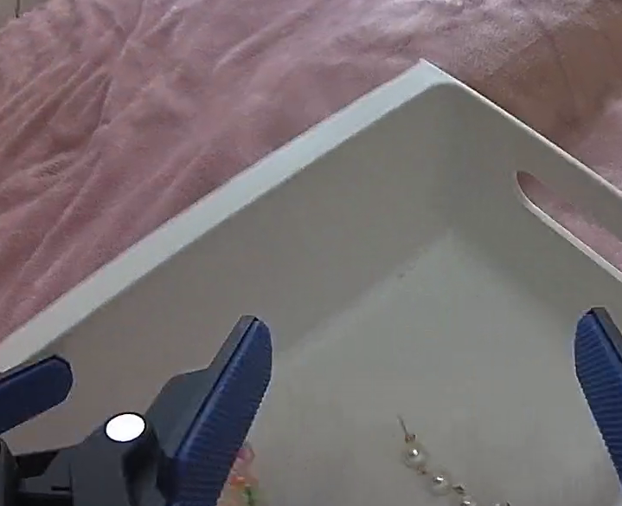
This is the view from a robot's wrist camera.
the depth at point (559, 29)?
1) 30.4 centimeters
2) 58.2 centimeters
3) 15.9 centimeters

1

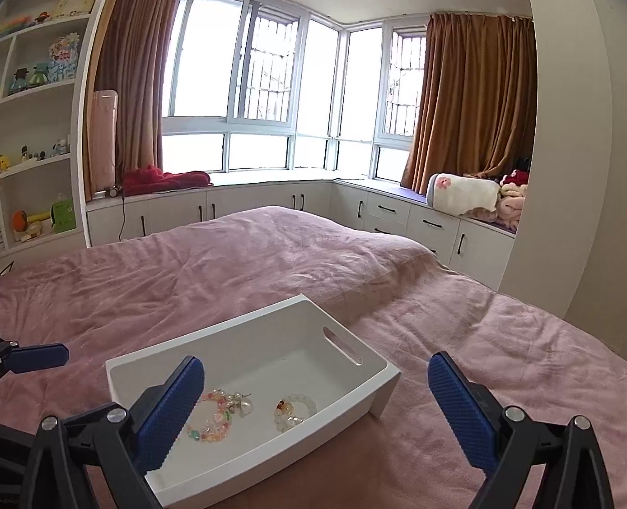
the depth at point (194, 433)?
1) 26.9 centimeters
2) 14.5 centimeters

1

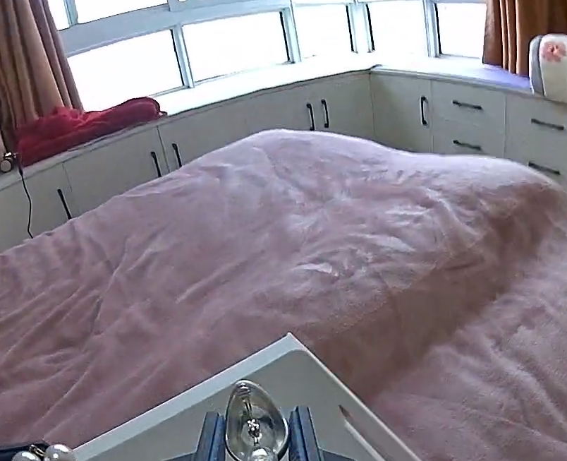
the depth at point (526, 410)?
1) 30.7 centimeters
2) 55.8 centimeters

1

